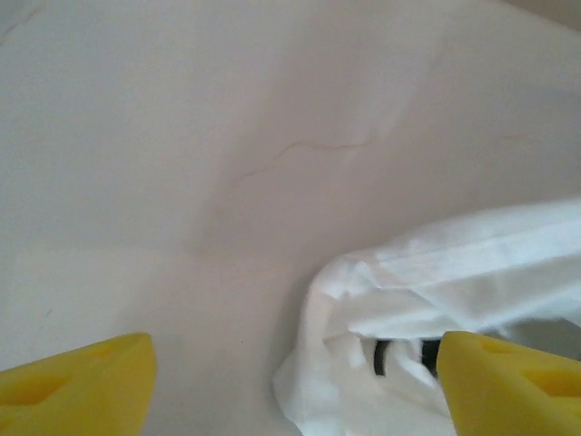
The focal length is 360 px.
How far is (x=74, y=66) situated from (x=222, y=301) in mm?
195

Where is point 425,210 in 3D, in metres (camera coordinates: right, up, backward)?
(0.118, 0.006, -0.314)

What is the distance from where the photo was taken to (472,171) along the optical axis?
1.153ft

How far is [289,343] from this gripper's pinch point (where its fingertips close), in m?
0.151

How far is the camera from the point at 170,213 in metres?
0.238

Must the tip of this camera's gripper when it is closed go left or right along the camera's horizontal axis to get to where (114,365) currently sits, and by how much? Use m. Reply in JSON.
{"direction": "left", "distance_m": 0.039}

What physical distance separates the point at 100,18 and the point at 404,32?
0.300 meters

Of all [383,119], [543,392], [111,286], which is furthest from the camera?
[383,119]

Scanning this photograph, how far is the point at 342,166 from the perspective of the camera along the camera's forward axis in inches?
11.79

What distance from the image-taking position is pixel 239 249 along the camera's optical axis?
246 millimetres

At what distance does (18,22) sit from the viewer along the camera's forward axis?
0.247 m

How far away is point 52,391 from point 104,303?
0.493 ft

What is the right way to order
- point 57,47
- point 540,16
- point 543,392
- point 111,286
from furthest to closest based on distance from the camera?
point 540,16 → point 57,47 → point 111,286 → point 543,392

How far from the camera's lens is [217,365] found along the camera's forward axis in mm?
217

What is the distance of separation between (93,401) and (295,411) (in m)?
0.167

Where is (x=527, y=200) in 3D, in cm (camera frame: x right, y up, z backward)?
(24.5, 1.8, -36.5)

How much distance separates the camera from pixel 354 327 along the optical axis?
0.234 m

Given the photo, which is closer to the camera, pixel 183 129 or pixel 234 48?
pixel 183 129

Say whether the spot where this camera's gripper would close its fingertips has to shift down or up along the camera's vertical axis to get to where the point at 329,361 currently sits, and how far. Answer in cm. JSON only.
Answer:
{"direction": "down", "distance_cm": 5.5}

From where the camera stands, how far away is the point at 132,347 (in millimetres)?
84

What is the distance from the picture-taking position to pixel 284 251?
25.7 centimetres

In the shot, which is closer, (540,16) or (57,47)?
(57,47)

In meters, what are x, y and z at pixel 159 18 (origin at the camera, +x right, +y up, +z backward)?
(-0.107, 0.162, -0.288)

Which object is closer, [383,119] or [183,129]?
[183,129]

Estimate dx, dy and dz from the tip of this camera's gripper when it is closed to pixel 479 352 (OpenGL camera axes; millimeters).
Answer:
(39, 6, 17)

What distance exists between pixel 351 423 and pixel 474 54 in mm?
420

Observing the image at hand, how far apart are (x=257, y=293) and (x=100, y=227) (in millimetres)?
108
